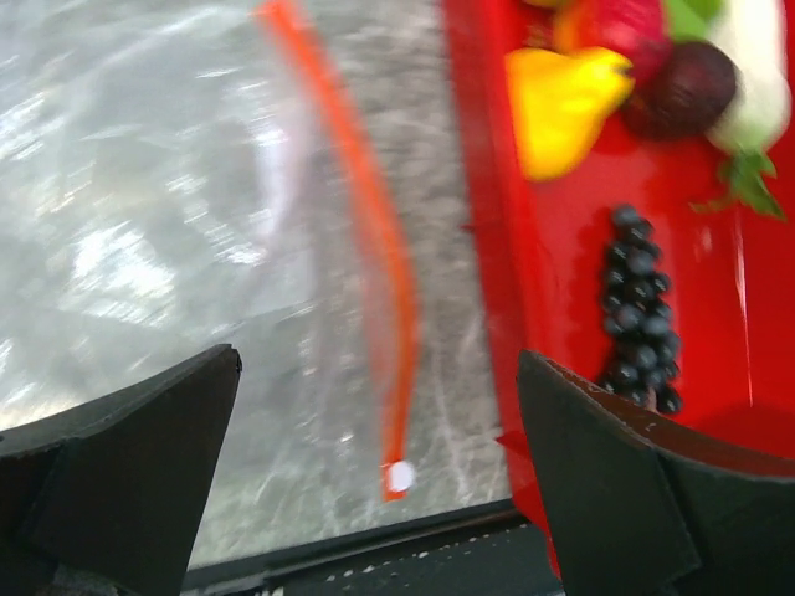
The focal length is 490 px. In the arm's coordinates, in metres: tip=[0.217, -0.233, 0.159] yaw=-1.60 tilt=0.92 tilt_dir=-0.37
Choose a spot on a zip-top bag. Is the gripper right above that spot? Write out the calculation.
Zip-top bag: pixel (150, 224)
Where the gripper would land: (285, 323)
Gap right in the picture ~ -0.071 m
Gap up in the picture ~ 0.054 m
Picture right, in the arm's axes = (cos(yaw), sin(yaw)) = (cos(-1.60), sin(-1.60)) = (-0.029, -1.000)
Picture up, in the arm's axes = (-sin(yaw), cos(yaw)) = (1.000, -0.029)
Move = gap right * picture right + gap up * picture up = -0.071 * (-0.029, -1.000) + 0.054 * (1.000, -0.029) = (0.056, 0.069) m
New position = tip + move = (0.217, -0.233) + (0.056, 0.069) = (0.273, -0.164) m
Distance to move = sqrt(0.056**2 + 0.069**2) = 0.089 m
Lined up (within 0.02 m)? 0.089 >= 0.02, so no
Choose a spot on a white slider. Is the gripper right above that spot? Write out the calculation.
White slider: pixel (398, 474)
Where the gripper would land: (285, 323)
Gap right in the picture ~ 0.061 m
Gap up in the picture ~ -0.089 m
Picture right, in the arm's axes = (cos(yaw), sin(yaw)) = (cos(-1.60), sin(-1.60)) = (-0.029, -1.000)
Picture up, in the arm's axes = (-sin(yaw), cos(yaw)) = (1.000, -0.029)
Move = gap right * picture right + gap up * picture up = 0.061 * (-0.029, -1.000) + (-0.089) * (1.000, -0.029) = (-0.091, -0.058) m
New position = tip + move = (0.217, -0.233) + (-0.091, -0.058) = (0.126, -0.291) m
Distance to move = sqrt((-0.091)**2 + (-0.058)**2) = 0.108 m
Lined up (within 0.02 m)? 0.108 >= 0.02, so no
